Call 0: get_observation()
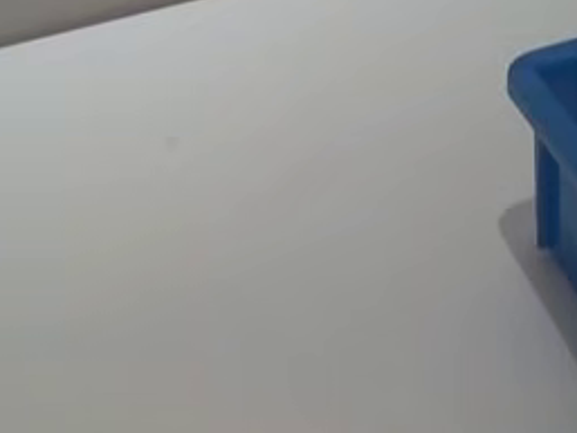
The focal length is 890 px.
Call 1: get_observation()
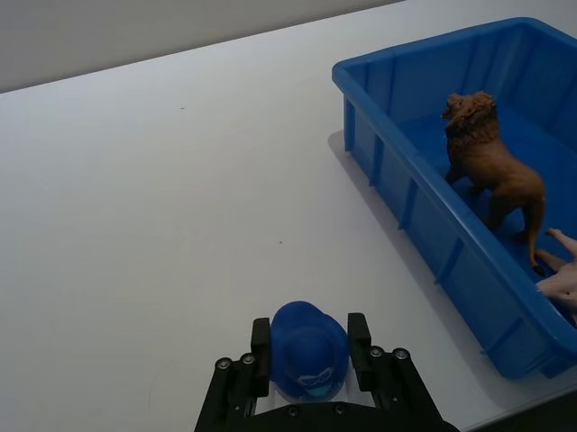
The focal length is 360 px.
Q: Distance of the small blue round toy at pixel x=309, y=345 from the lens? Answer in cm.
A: It's about 16.4 cm away.
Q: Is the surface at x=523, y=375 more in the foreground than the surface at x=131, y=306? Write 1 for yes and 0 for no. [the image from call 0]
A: 1
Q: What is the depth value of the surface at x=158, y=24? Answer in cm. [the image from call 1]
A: About 43.6 cm.
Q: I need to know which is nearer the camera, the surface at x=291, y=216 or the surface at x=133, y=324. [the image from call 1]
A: The surface at x=133, y=324 is closest.
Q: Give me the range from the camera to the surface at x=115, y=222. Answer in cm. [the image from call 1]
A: Approximately 26.9 cm.
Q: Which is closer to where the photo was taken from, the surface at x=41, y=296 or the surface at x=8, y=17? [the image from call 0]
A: I'd say the surface at x=41, y=296.
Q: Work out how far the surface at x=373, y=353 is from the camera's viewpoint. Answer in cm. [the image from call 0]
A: About 30.2 cm.
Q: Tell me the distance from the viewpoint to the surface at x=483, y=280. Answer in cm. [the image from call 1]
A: Its depth is about 17.2 cm.
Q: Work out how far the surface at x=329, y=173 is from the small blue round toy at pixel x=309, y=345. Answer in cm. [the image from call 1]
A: Just about 15.8 cm.
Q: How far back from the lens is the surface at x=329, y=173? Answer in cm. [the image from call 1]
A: Maybe 28.9 cm.
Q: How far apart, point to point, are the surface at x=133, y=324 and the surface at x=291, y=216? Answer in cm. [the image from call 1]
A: About 12.6 cm apart.
